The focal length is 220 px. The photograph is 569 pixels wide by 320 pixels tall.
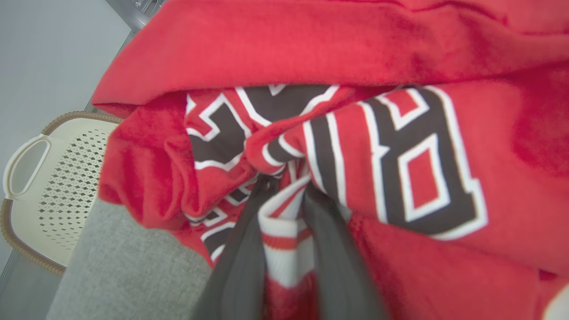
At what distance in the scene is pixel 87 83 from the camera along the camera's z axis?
44.4cm

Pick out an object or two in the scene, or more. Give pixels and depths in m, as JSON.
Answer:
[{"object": "basket", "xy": [53, 187], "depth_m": 0.385}]

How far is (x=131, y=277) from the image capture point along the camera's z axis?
3.35 inches

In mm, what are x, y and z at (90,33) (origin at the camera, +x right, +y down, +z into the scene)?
(-396, -246, 424)

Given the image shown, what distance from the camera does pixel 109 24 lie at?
18.01 inches

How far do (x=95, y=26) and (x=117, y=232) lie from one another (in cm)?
55.3

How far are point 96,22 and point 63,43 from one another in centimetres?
8.6

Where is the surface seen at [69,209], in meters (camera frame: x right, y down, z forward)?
(-0.422, 0.110, 0.409)

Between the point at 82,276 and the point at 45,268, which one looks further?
the point at 45,268

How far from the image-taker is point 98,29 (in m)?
0.438

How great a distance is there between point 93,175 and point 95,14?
1.095 feet

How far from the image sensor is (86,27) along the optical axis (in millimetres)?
414

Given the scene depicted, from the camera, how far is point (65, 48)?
387mm

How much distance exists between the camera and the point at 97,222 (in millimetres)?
96

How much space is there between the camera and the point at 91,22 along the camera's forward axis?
421 mm

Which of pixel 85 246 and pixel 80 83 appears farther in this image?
pixel 80 83

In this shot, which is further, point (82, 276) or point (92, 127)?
point (92, 127)

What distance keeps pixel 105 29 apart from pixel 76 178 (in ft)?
1.058
